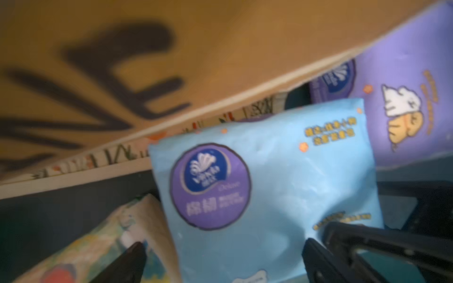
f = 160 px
- After img = np.fliplr(img), which side of the purple pack seen at (400, 75) is the light blue pack seen at (255, 183) on, left or right? Return JSON.
- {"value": "right"}
- If the aim is to nudge the purple pack seen at (400, 75) so it ends up nearer the light blue pack seen at (255, 183), should the gripper contact the purple pack seen at (400, 75) on its right or left side from the camera's perspective? Return JSON.
- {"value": "right"}
